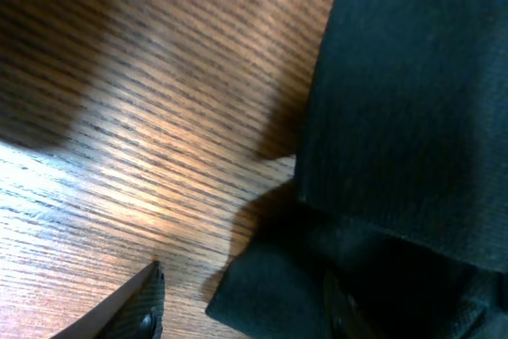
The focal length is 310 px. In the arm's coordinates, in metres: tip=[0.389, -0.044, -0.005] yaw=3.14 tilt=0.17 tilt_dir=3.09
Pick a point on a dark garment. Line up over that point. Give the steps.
Dark garment: pixel (416, 216)
Spot straight below the gripper: (240, 268)
Error right in the picture ≈ 0.044 m
Error up in the picture ≈ 0.026 m
Picture right, in the arm's axes = (cos(yaw), sin(yaw)) = (cos(3.14), sin(3.14)) = (-1.000, 0.002)
Picture up, in the arm's axes = (-sin(yaw), cos(yaw)) = (-0.002, -1.000)
Move = error right × picture right + error up × picture up = 0.044 × (-1.000, 0.002) + 0.026 × (-0.002, -1.000) = (-0.044, -0.026) m
Goal = tip + move = (0.389, -0.044) + (-0.044, -0.026) = (0.345, -0.070) m
Length of the move = √((-0.044)² + (-0.026)²) = 0.051 m
Already lined up (within 0.02 m)? 0.051 ≥ 0.02, so no
